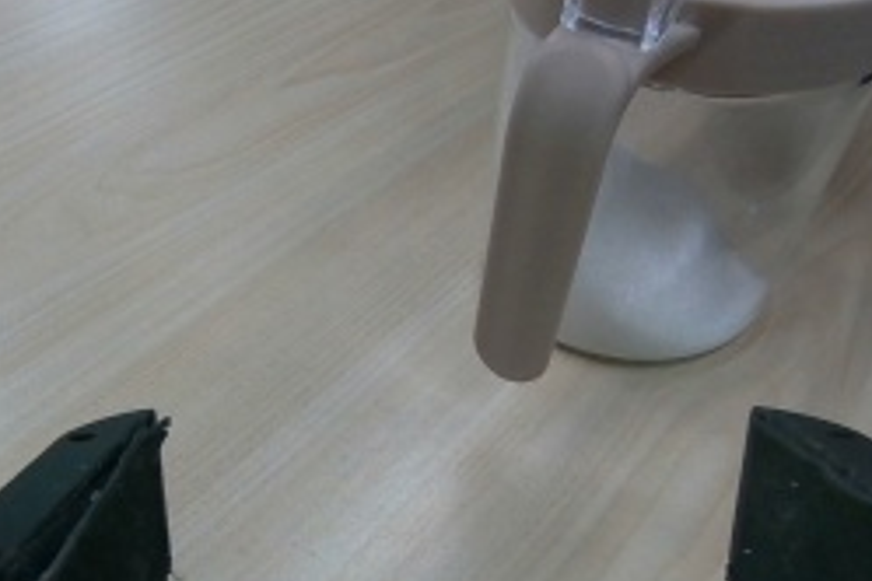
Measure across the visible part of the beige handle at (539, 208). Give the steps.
True size ~ 6.3 cm
Opposite edges: (477, 345), (615, 43)
Size in the image = sqrt((615 - 477)**2 + (345 - 43)**2) = 332 px
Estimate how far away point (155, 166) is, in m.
0.252
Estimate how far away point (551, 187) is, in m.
0.130
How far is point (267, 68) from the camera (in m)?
0.293
